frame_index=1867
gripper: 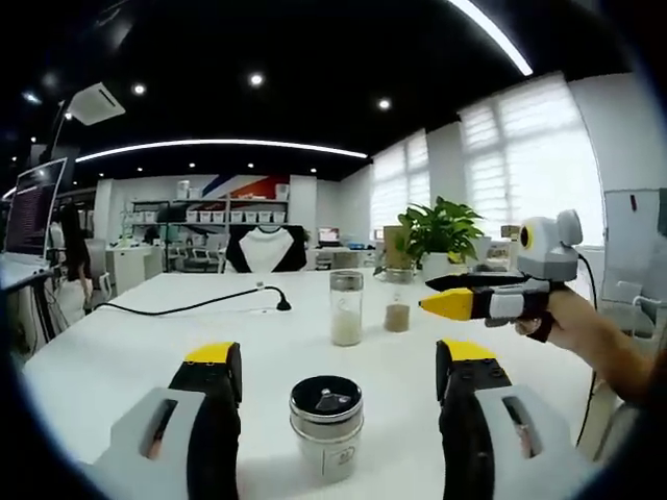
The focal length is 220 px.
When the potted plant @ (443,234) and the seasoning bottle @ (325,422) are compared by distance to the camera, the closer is the seasoning bottle.
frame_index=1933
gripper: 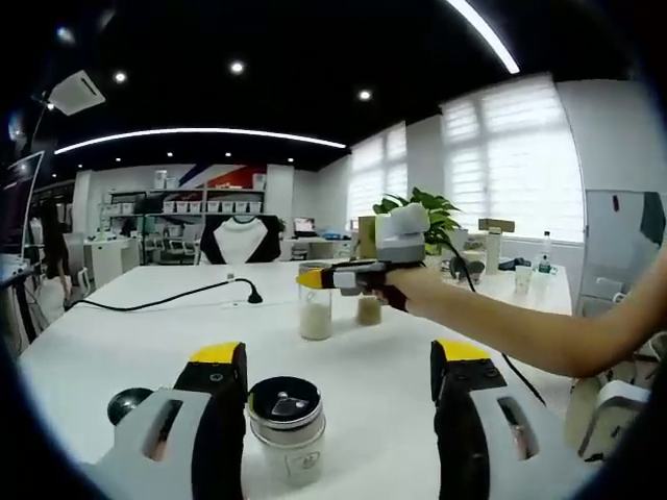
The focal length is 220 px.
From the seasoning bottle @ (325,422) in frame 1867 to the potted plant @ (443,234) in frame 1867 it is 0.85 m.
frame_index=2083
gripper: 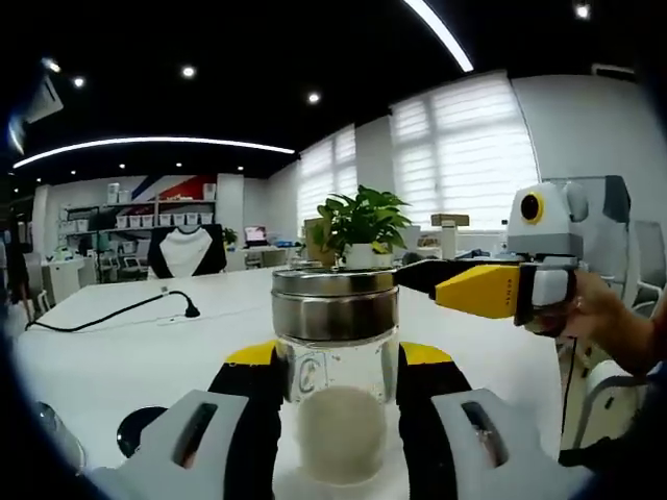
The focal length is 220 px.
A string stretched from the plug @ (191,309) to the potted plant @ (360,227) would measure 0.65 m.
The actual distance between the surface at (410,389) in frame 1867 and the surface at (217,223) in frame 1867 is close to 5.03 m.
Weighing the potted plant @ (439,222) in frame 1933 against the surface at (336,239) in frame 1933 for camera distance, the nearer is the potted plant @ (439,222) in frame 1933.
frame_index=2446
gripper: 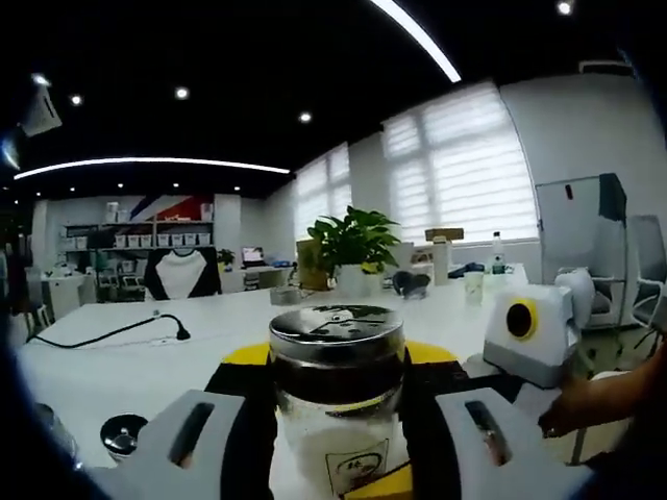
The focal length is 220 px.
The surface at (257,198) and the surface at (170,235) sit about 2.42 m from each other.
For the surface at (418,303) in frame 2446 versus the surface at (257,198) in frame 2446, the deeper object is the surface at (257,198) in frame 2446.
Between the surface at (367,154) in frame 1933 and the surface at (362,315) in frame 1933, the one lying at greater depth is the surface at (367,154) in frame 1933.
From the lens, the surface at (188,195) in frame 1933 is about 3.95 m away.
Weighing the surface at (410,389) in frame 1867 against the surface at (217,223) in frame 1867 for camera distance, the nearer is the surface at (410,389) in frame 1867.
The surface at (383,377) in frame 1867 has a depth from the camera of 0.25 m.
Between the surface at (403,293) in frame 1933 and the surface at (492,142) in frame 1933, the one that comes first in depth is the surface at (403,293) in frame 1933.
